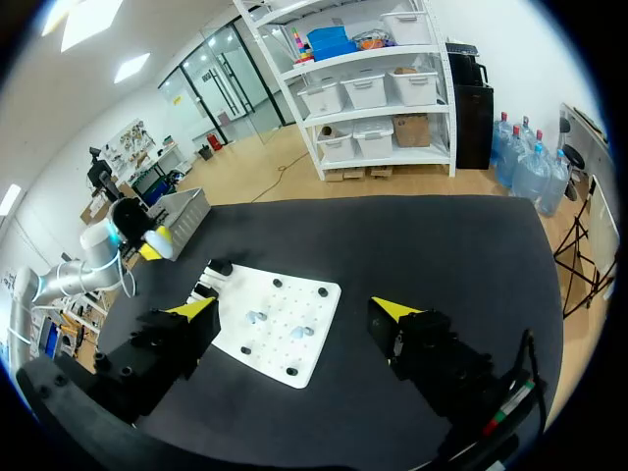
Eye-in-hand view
Q1. Of the spot at pixel 336,223 and the spot at pixel 142,120, which is a longer way from the camera?
A1. The spot at pixel 142,120.

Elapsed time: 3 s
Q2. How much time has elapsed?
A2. 3 seconds.

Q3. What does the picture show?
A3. A wide-angle view of a robot workspace, with two black grippers over a dark table that holds a flat panel with small pegs and holes.

Q4. Could you estimate how far the board @ 270,325 is from the camera?
A4. 0.9 feet.

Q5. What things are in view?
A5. A table, a pegboard, two grippers, a robot arm, a shelf with bins, large water bottles, a tripod and a glass door.

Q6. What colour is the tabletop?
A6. Dark grey or black.

